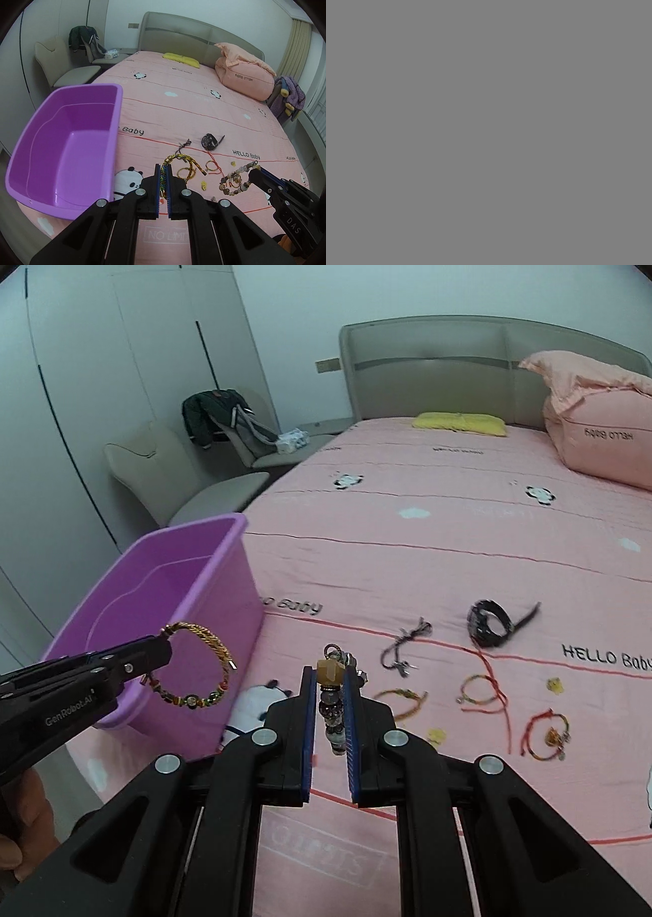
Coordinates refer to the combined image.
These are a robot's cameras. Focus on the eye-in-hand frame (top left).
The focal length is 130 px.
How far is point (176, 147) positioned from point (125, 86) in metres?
0.495

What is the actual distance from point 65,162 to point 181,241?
0.425 meters

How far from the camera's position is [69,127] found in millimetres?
374

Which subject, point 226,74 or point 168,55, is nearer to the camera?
point 226,74

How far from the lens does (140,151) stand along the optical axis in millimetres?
408

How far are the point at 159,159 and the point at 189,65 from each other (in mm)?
1327

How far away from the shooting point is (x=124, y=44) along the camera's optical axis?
1.530 metres

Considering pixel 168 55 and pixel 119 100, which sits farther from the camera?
pixel 168 55

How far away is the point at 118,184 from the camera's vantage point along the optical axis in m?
0.320

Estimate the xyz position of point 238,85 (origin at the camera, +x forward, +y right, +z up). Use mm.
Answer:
(1003, 749, 500)

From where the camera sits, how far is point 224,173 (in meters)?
0.409

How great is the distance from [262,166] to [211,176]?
0.348 meters

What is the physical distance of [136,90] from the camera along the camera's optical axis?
0.670 metres

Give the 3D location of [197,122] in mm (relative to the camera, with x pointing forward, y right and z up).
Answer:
(581, 163, 65)

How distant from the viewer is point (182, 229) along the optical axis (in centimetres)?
26.1

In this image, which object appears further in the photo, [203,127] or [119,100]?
[203,127]

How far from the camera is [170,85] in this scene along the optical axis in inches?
31.25
